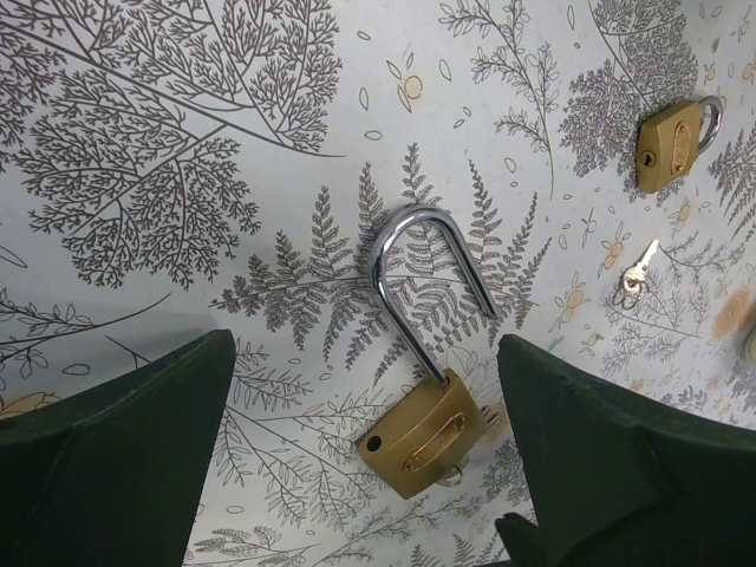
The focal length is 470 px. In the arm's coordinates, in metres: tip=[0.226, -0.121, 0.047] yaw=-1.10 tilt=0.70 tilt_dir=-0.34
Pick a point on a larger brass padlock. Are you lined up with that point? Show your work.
Larger brass padlock: at (419, 435)
Where the gripper would land if lowered straight down: (321, 306)
Offset right in the picture ≈ 0.038 m
Offset up in the picture ≈ -0.068 m
Picture right, in the arm's axes = (cos(yaw), sin(yaw)) = (cos(-1.10), sin(-1.10)) = (0.454, -0.891)
Picture up, in the arm's axes = (-sin(yaw), cos(yaw)) = (0.891, 0.454)
Move = offset right · picture right + offset up · picture up = 0.038 · (0.454, -0.891) + (-0.068) · (0.891, 0.454) = (-0.043, -0.065) m
New position = tip + move = (0.226, -0.121) + (-0.043, -0.065) = (0.183, -0.186) m
Distance to move = √((-0.043)² + (-0.065)²) = 0.078 m
Lined up (within 0.02 m)? 0.078 ≥ 0.02, so no
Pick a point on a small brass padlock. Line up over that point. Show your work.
Small brass padlock: at (673, 139)
Where the gripper would land if lowered straight down: (321, 306)
Offset right in the picture ≈ 0.181 m
Offset up in the picture ≈ 0.053 m
Picture right, in the arm's axes = (cos(yaw), sin(yaw)) = (cos(-1.10), sin(-1.10)) = (0.454, -0.891)
Picture up, in the arm's axes = (-sin(yaw), cos(yaw)) = (0.891, 0.454)
Move = offset right · picture right + offset up · picture up = 0.181 · (0.454, -0.891) + 0.053 · (0.891, 0.454) = (0.129, -0.137) m
New position = tip + move = (0.226, -0.121) + (0.129, -0.137) = (0.355, -0.258) m
Distance to move = √(0.129² + (-0.137)²) = 0.188 m
Lined up before the move (within 0.02 m)? 0.188 ≥ 0.02, so no
